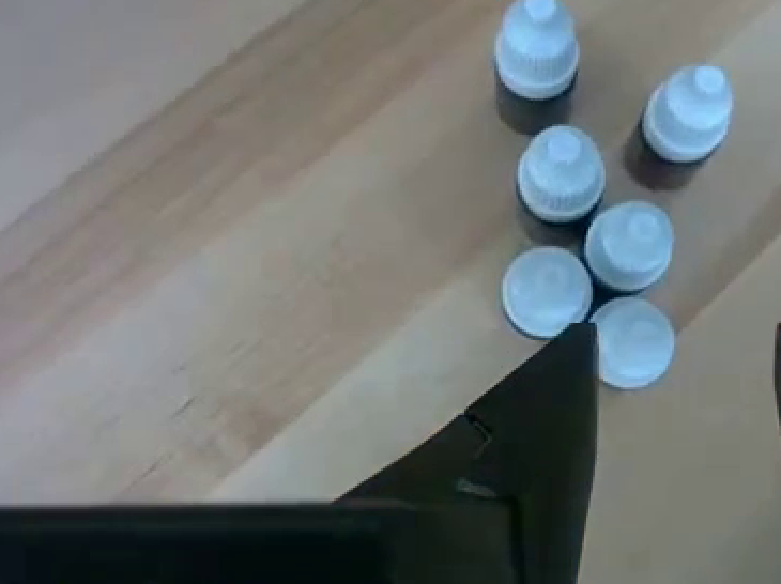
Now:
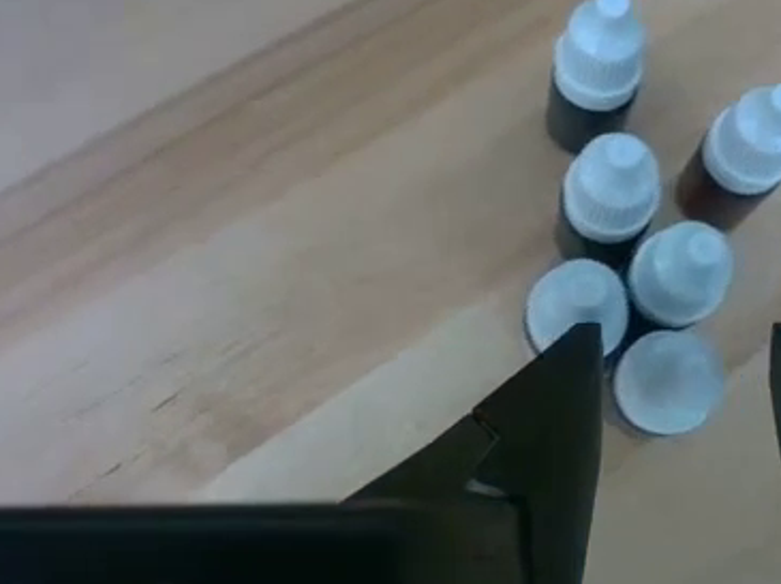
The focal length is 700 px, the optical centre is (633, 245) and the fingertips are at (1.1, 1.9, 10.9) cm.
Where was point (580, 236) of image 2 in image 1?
[538, 218]
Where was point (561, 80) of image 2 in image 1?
[504, 75]
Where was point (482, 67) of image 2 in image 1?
[429, 60]
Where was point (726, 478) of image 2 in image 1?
[690, 416]
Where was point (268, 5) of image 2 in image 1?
[217, 20]
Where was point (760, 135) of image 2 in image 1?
[690, 113]
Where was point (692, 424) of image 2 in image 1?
[652, 377]
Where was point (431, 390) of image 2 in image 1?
[422, 370]
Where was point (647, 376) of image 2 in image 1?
[609, 339]
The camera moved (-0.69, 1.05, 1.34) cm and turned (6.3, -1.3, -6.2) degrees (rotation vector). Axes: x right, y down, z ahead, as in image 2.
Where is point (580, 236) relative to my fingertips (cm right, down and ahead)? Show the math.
In image 1: (538, 218)
Lens distortion: small
Without the rotation = (538, 218) rotated by (-6.3, 1.3, 6.2) degrees = (553, 286)
Parallax in y = 286 − 236 = 50 px
Pixels from centre = 286 − 245 = 41 px
Depth = (focal length × move down − pixels from centre × move ahead) ÷ parallax = (700 × 1.05 − 41 × 1.34) ÷ 50 = (735 − 54.94) ÷ 50 = 680.06 ÷ 50 = 13.6 cm
Right of the camera = (x − centre x) × depth ÷ focal length = (580 − 633) × 13.6 ÷ 700 = -1.0 cm
Down from the camera = (y − centre y) × depth ÷ focal length = (236 − 245) × 13.6 ÷ 700 = -0.2 cm
Offset = (right, down, depth) − fingertips = (-1.0, -0.2, 13.6) − (1.1, 1.9, 10.9) = (-2.1, -2.1, 2.7) cm
Would closing now pinch that exact spot? no
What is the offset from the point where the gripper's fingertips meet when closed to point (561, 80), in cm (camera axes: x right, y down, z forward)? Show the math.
In image 1: (504, 75)
Lens distortion: small
Without the rotation = (504, 75) rotated by (-6.3, 1.3, 6.2) degrees = (537, 143)
Parallax in y = 143 − 80 = 63 px
Pixels from centre = 143 − 245 = -102 px
Depth = (focal length × move down − pixels from centre × move ahead) ÷ parallax = (700 × 1.05 − (-102) × 1.34) ÷ 63 = (735 − (-136.68)) ÷ 63 = 871.68 ÷ 63 = 13.8 cm
Right of the camera = (x − centre x) × depth ÷ focal length = (561 − 633) × 13.8 ÷ 700 = -1.4 cm
Down from the camera = (y − centre y) × depth ÷ focal length = (80 − 245) × 13.8 ÷ 700 = -3.3 cm
Offset = (right, down, depth) − fingertips = (-1.4, -3.3, 13.8) − (1.1, 1.9, 10.9) = (-2.5, -5.2, 2.9) cm
Would closing now pinch that exact spot? no
